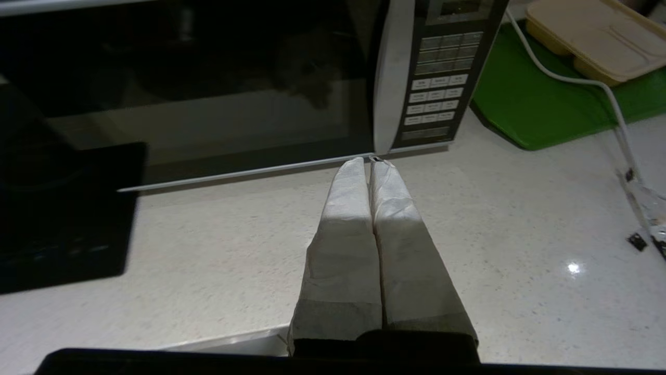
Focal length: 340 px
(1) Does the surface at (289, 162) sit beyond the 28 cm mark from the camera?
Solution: Yes.
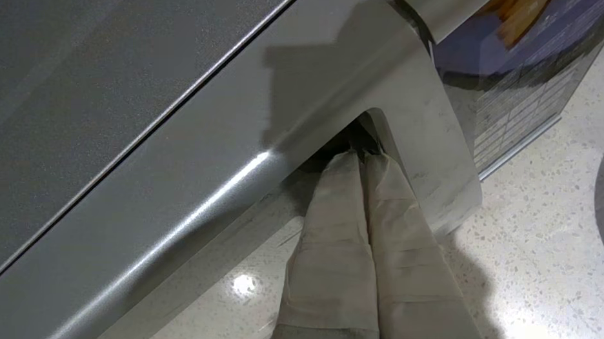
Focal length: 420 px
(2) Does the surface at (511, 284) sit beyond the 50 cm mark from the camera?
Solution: No.
